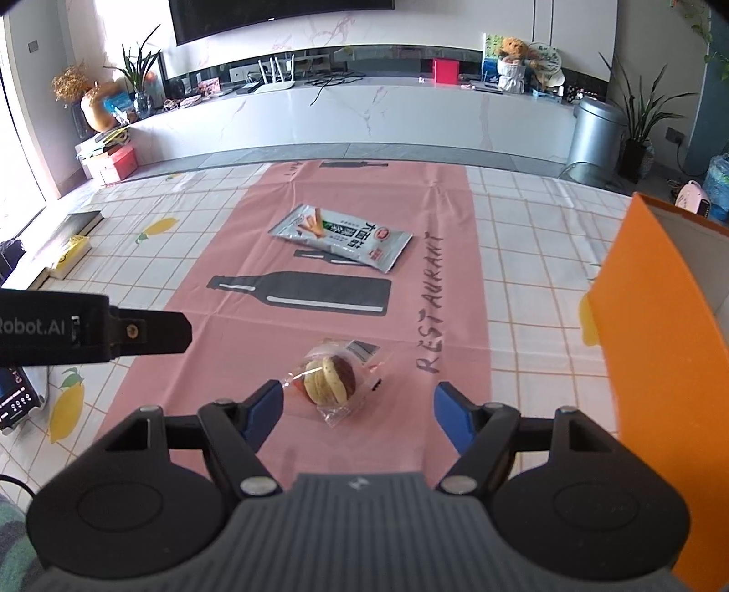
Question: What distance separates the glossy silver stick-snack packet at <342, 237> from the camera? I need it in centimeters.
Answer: 33cm

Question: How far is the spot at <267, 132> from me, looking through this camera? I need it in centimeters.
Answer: 154cm

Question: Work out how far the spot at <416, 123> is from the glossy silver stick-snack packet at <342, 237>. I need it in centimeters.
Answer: 139cm

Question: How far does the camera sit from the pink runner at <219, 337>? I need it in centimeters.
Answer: 27cm

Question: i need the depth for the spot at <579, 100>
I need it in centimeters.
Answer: 111cm

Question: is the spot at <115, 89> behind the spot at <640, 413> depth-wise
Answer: Yes

